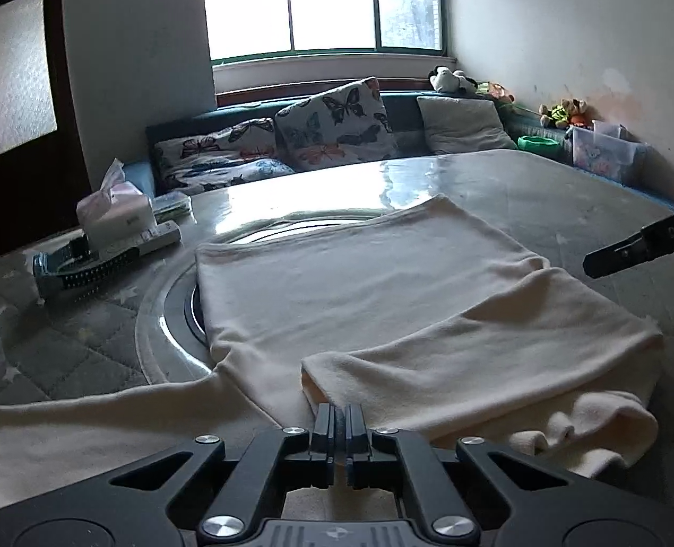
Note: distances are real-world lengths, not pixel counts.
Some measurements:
Question: Distance between pixel (152, 262) and pixel (274, 227) please
Answer: From pixel (152, 262) to pixel (274, 227) it is 140 mm.

Question: Distance between pixel (180, 338) and pixel (160, 106) please
Answer: From pixel (180, 338) to pixel (160, 106) it is 1987 mm.

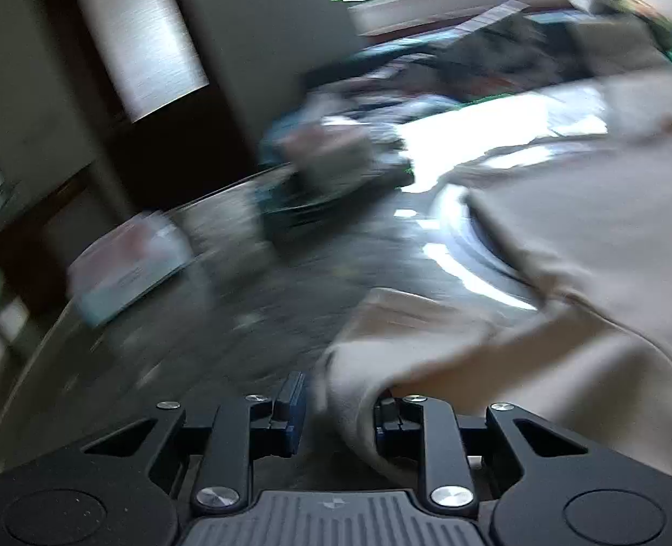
Question: Distance between pixel (307, 174) and pixel (41, 253) please
Answer: From pixel (307, 174) to pixel (41, 253) it is 2548 mm.

Question: Distance between pixel (439, 385) and pixel (92, 139) please
Answer: From pixel (439, 385) to pixel (92, 139) it is 2460 mm.

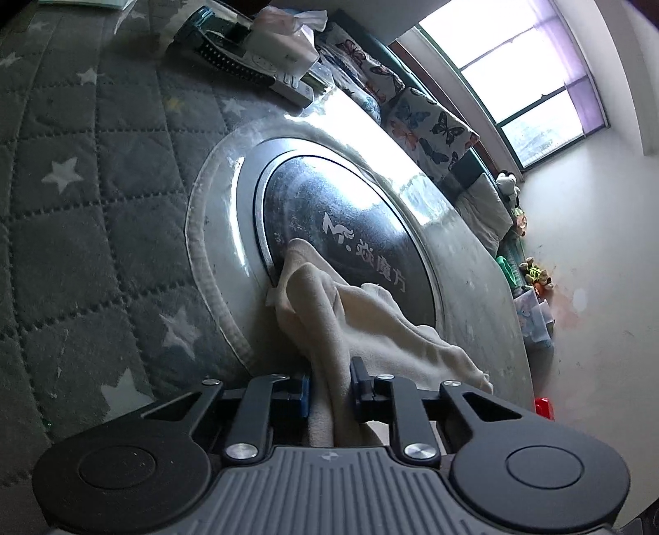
Question: Distance between pixel (580, 271) and pixel (290, 164) please
Answer: From pixel (580, 271) to pixel (290, 164) it is 2599 mm.

Question: Distance between pixel (219, 230) and pixel (475, 374) please
Answer: From pixel (219, 230) to pixel (475, 374) it is 259 mm.

